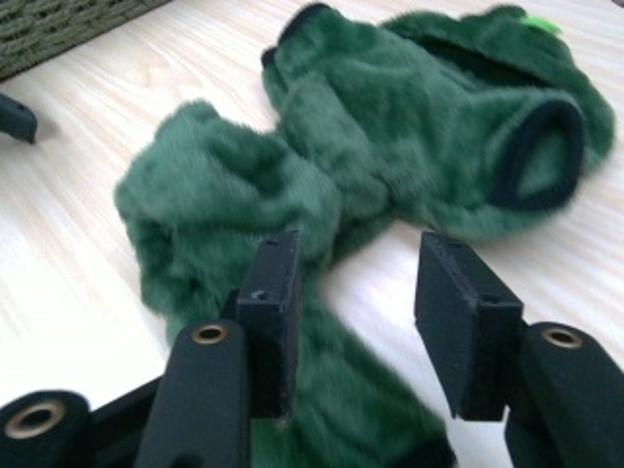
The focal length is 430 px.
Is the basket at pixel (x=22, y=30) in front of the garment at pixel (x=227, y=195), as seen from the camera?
No.
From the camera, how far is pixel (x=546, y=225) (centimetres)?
18.8
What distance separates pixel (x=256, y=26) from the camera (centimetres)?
31.1
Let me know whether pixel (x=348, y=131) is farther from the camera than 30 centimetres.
No.
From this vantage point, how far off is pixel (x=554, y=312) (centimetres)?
16.5
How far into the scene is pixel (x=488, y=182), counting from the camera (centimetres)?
16.9
